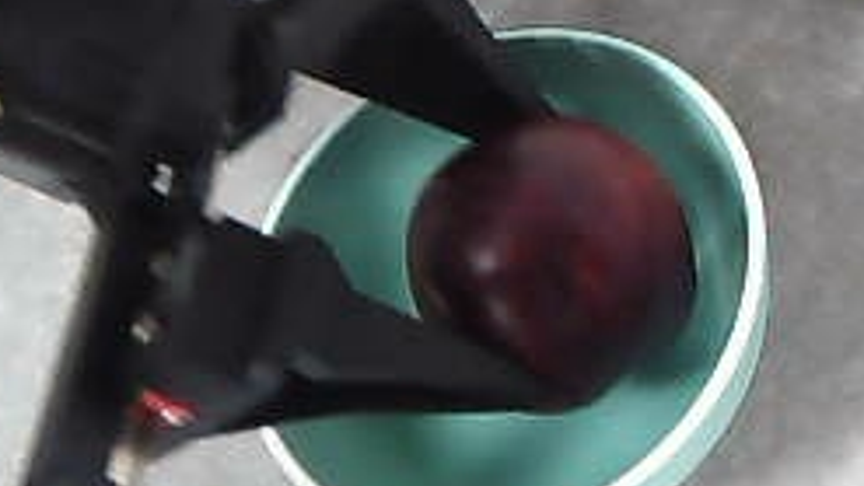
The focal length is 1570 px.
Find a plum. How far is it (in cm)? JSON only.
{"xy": [554, 253], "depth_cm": 30.2}
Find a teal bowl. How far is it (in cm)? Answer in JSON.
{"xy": [421, 480], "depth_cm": 35.1}
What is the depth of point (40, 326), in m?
0.441
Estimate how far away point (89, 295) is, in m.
0.248
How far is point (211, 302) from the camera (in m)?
0.255
